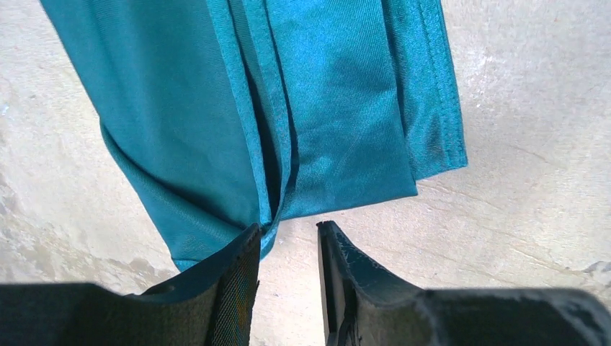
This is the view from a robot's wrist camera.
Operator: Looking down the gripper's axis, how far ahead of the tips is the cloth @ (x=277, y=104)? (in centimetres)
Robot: 4.0 centimetres
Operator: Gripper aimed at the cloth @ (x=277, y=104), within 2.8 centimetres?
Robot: nope
